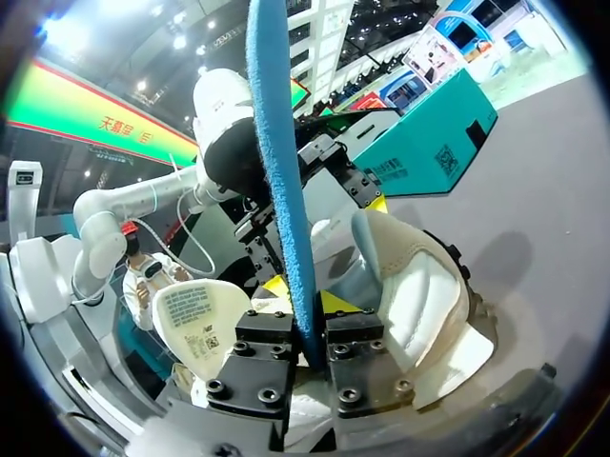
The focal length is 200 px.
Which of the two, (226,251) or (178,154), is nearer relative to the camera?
(226,251)

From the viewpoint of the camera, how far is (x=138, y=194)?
1.335 ft

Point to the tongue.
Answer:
[195,319]

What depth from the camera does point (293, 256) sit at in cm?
7.2

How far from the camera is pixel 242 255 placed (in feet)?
8.38

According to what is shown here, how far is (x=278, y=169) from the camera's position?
0.06 meters

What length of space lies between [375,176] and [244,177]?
417 mm

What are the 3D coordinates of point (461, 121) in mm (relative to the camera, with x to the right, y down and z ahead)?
(282, -182, 262)

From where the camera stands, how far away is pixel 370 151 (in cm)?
42.0

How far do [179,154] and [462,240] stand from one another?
7186 millimetres

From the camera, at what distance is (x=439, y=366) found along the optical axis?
6.9 centimetres

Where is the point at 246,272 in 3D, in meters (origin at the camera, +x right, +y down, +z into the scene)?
(-0.839, 0.709, 2.538)

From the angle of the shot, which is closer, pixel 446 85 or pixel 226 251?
pixel 446 85

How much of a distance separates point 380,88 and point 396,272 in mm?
8227

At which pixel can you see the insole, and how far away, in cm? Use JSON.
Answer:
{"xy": [287, 190], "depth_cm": 6.6}

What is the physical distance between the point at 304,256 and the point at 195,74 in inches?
254.29

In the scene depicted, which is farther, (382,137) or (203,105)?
(382,137)

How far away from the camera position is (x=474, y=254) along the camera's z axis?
0.14 metres

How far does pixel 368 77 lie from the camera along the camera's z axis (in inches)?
250.47
